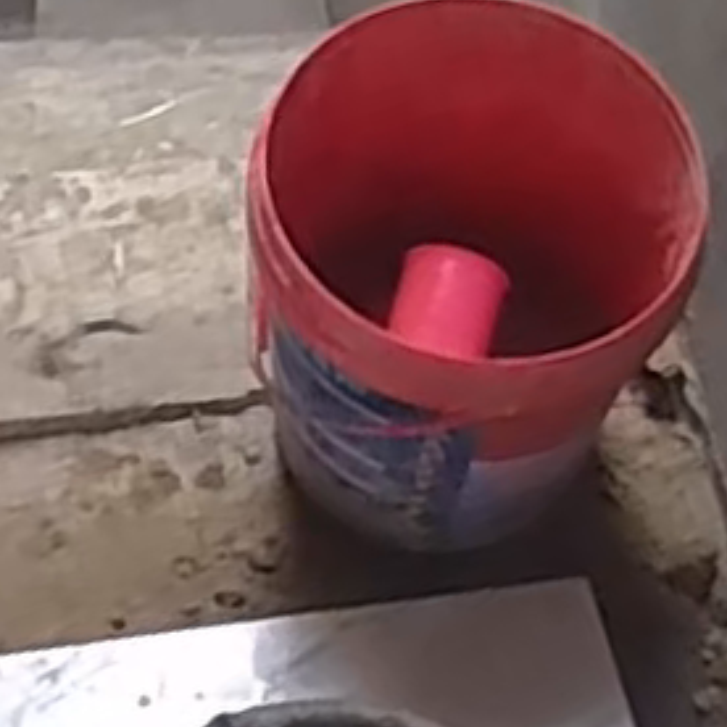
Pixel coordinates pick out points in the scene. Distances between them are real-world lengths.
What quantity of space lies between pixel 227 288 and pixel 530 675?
1.588 ft

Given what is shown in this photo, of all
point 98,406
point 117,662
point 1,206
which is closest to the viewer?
point 117,662

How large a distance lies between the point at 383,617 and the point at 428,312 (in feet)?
0.764

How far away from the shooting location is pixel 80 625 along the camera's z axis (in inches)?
50.70

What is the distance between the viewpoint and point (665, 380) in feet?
4.572

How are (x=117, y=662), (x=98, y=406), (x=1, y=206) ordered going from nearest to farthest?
1. (x=117, y=662)
2. (x=98, y=406)
3. (x=1, y=206)

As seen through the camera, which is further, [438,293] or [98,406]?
[98,406]

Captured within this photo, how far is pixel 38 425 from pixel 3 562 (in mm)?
130

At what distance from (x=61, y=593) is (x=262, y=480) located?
18.7 cm

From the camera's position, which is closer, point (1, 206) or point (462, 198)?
point (462, 198)

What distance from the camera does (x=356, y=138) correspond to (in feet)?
4.197

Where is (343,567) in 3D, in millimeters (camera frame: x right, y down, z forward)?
(-16, 163, 1318)

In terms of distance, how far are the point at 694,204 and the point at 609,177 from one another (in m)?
0.106

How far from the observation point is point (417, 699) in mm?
1196

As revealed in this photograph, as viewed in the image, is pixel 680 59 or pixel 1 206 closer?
pixel 680 59

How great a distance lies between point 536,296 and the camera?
4.170ft

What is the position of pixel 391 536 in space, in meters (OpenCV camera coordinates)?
(0.022, 0.135, 1.296)

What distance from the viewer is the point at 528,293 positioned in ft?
4.181

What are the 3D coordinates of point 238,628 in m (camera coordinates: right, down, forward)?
(-0.094, 0.198, 1.242)

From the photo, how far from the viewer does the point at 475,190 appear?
1259mm

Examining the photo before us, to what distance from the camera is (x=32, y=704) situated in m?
1.197

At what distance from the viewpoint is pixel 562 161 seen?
1.203 metres

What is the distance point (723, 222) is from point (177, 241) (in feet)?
1.804
